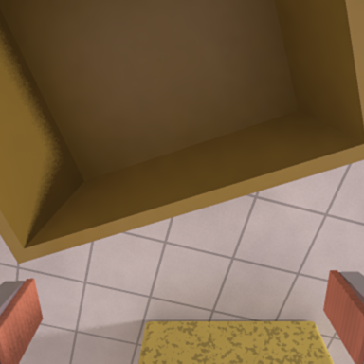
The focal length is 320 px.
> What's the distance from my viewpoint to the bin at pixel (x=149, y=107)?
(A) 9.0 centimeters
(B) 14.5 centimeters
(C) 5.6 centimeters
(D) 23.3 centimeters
(B)
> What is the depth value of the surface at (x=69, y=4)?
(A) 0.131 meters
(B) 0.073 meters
(A)
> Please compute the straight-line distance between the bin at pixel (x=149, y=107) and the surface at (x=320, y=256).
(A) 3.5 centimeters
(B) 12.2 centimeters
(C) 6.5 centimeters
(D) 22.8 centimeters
(B)
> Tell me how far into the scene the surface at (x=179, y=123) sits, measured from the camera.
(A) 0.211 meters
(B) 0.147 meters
(B)
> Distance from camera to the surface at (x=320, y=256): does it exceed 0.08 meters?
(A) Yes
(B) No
(A)
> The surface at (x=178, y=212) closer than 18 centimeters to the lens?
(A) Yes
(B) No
(A)
